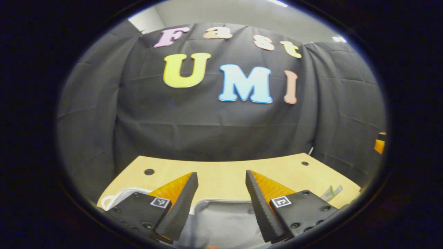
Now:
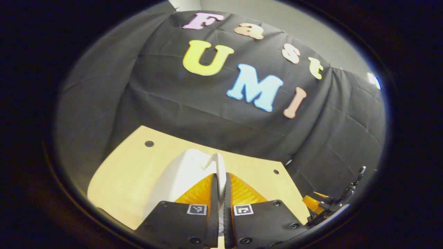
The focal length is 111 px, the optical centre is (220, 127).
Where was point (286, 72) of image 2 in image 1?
[267, 60]
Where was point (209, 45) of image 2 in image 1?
[185, 56]
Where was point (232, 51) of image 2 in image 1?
[209, 55]
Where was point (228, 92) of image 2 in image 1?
[220, 97]
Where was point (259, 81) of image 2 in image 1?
[246, 76]
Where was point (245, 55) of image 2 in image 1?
[223, 56]
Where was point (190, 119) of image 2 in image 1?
[191, 138]
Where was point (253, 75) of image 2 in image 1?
[238, 72]
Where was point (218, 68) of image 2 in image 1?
[201, 75]
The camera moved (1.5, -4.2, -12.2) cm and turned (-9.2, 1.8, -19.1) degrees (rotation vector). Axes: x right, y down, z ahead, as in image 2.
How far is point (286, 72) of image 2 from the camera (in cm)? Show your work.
Same point in image 1: (267, 60)
Lens distortion: too large to triangulate
Depth ≈ 82.4 cm
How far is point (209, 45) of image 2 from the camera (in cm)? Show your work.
Same point in image 1: (185, 56)
Lens distortion: too large to triangulate
Depth ≈ 67.7 cm
